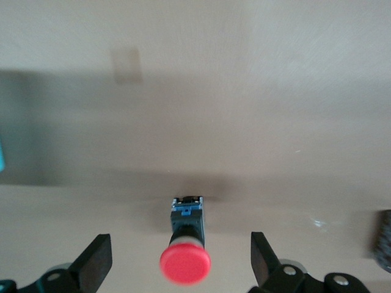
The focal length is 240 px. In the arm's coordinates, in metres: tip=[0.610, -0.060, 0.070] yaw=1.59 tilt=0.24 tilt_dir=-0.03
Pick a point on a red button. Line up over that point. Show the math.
Red button: pixel (185, 262)
Spot straight below the gripper: (188, 183)
Error right in the image ≈ 0.001 m
Error up in the image ≈ -0.030 m
Image right, in the arm's axes = (cos(yaw), sin(yaw)) = (cos(1.59), sin(1.59)) = (-0.019, 1.000)
Image up, in the arm's axes = (-sin(yaw), cos(yaw)) = (-1.000, -0.019)
Move = error right × image right + error up × image up = 0.001 × (-0.019, 1.000) + (-0.030) × (-1.000, -0.019) = (0.030, 0.002) m
Goal = tip + move = (0.610, -0.060) + (0.030, 0.002) = (0.640, -0.058) m
Distance to move = √(0.030² + 0.002²) = 0.030 m
Lined up before the move (within 0.02 m)? 0.030 ≥ 0.02, so no
